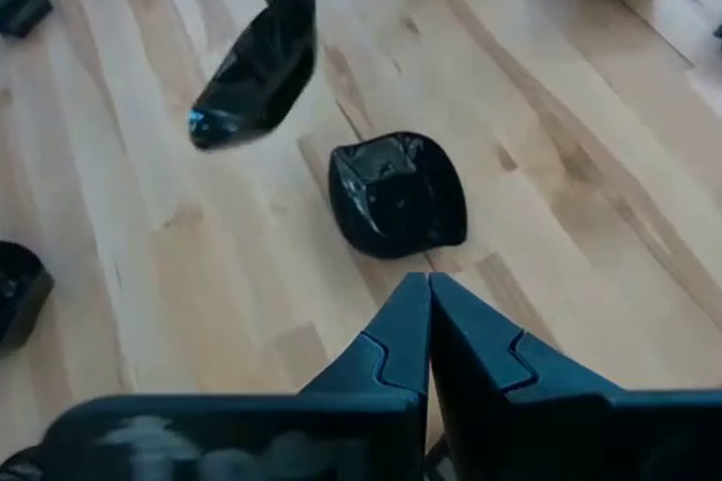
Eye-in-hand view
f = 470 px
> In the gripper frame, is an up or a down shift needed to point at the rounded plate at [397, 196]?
down
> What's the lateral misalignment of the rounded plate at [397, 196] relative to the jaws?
left: 0.007 m
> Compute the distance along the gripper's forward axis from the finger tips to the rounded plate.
0.197 m
